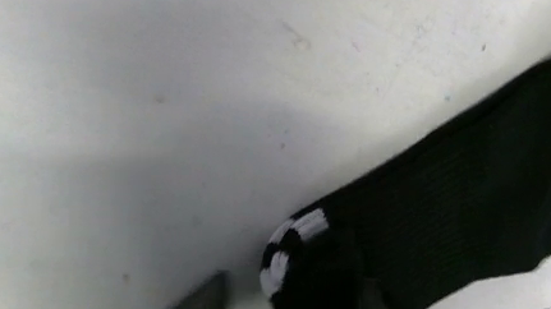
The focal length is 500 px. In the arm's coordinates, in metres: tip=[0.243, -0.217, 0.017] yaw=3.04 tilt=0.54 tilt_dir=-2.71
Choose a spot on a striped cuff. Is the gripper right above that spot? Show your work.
Striped cuff: at (288, 249)
Going straight down, the gripper lands at: (292, 288)
Error right in the image ≈ 0.002 m
Error up in the image ≈ 0.009 m
Image right, in the arm's axes = (cos(yaw), sin(yaw)) = (cos(3.04), sin(3.04)) = (-0.995, 0.101)
Image up, in the arm's axes = (-sin(yaw), cos(yaw)) = (-0.101, -0.995)
Move = error right · image right + error up · image up = 0.002 · (-0.995, 0.101) + 0.009 · (-0.101, -0.995) = (-0.003, -0.009) m
Target = tip + move = (0.243, -0.217) + (-0.003, -0.009) = (0.240, -0.226) m
Distance to move = √((-0.003)² + (-0.009)²) = 0.009 m
Lined up (within 0.02 m)? 0.009 < 0.02, so yes
